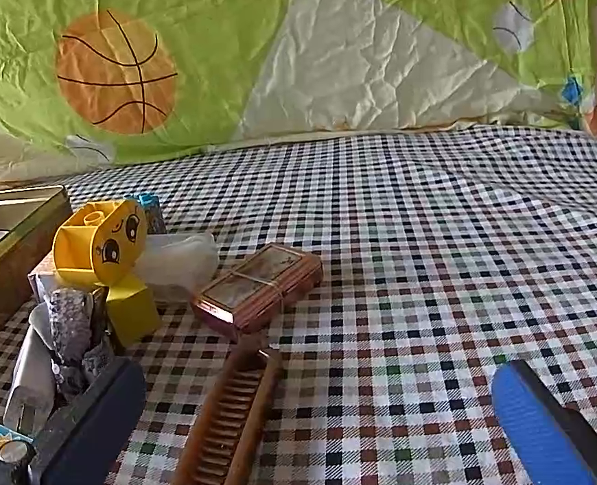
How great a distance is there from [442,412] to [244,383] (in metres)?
0.087

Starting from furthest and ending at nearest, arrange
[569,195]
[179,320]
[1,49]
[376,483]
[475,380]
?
[1,49] > [569,195] > [179,320] > [475,380] > [376,483]

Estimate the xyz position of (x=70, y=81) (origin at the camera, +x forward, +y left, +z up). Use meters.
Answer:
(0.425, 0.275, 0.190)

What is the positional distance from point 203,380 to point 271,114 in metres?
0.350

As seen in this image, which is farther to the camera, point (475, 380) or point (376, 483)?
point (475, 380)

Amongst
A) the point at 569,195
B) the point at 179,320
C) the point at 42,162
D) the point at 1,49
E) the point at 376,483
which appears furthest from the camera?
the point at 42,162

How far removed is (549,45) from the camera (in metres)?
0.422

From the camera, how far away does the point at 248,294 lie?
0.228m

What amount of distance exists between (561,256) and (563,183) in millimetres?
144

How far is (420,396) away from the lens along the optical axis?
17.3 cm

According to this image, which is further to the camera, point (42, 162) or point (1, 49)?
point (42, 162)

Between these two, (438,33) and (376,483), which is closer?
(376,483)

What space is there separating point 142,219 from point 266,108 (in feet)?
0.861

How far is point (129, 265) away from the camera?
237 millimetres

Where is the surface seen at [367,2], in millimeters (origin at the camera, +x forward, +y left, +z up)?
(409, -74, 266)

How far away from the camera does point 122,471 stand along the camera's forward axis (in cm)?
15.0

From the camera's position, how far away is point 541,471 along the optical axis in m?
0.071

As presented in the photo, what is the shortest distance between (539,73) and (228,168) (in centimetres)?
40.6

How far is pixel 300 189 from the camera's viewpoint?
38.9 cm

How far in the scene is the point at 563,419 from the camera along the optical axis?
7.1 centimetres

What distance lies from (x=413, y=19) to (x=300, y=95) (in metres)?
0.159

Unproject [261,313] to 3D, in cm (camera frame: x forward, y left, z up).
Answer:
(22.2, 2.0, -3.8)

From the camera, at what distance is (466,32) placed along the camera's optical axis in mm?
425
